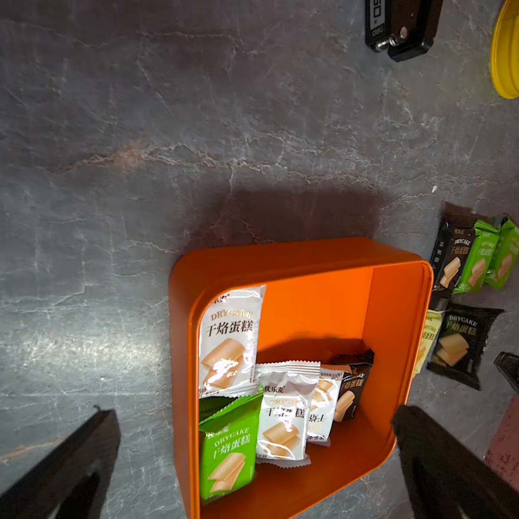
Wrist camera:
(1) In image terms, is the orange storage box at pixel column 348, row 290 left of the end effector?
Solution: No
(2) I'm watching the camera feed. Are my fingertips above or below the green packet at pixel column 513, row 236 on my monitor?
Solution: Below
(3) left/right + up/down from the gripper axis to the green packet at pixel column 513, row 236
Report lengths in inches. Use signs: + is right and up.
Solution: (+12.0, -1.9)
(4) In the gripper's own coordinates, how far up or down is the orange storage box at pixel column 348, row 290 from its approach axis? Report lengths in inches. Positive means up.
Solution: -2.2
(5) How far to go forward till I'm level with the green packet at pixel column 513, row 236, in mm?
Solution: 257
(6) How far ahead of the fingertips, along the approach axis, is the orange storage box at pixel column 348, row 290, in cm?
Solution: 16.0
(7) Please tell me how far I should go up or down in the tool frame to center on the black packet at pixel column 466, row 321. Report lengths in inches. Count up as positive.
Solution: -4.5
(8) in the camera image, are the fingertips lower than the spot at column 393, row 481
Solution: No
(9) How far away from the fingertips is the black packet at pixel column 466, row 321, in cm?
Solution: 32.1
